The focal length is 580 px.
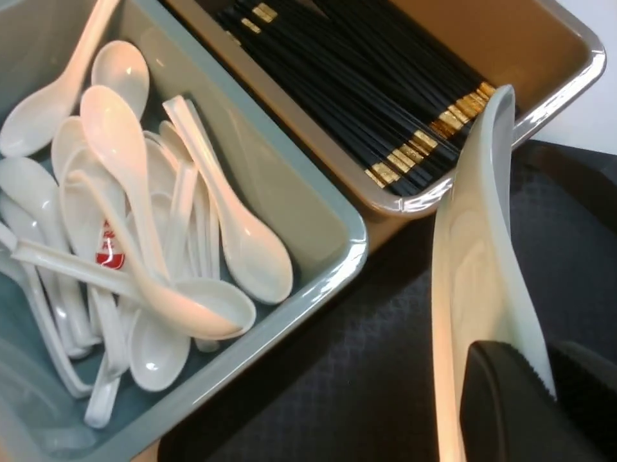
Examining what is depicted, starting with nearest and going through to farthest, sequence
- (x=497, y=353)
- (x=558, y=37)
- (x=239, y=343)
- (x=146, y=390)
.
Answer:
(x=497, y=353) < (x=239, y=343) < (x=146, y=390) < (x=558, y=37)

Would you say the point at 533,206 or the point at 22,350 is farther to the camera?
the point at 533,206

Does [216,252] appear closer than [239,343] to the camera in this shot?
No

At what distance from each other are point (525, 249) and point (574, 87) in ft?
0.399

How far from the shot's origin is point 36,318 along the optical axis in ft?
1.258

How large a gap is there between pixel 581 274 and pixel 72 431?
373mm

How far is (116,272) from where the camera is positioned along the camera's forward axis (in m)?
0.376

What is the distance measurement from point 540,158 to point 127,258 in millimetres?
333

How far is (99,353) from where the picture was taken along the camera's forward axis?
38.4 cm

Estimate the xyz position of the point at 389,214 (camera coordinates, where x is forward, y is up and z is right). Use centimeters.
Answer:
(36.1, 1.0, 5.0)

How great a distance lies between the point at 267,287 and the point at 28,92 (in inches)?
9.46

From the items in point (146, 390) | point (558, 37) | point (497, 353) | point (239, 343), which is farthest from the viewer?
point (558, 37)

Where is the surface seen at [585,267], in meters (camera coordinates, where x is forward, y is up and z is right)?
(0.447, -0.028, 0.210)

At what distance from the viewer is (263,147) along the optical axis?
14.94 inches

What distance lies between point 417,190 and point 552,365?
0.351 meters

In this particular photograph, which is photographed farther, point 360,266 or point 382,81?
point 382,81

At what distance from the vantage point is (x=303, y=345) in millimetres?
400

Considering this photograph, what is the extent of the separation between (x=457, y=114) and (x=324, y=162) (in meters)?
0.166

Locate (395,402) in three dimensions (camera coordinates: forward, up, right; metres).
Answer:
(0.390, -0.115, 0.058)

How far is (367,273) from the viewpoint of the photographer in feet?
1.402

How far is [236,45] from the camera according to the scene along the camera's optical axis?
0.402m

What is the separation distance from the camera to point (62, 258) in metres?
0.372

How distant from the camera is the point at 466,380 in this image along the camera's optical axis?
0.116m
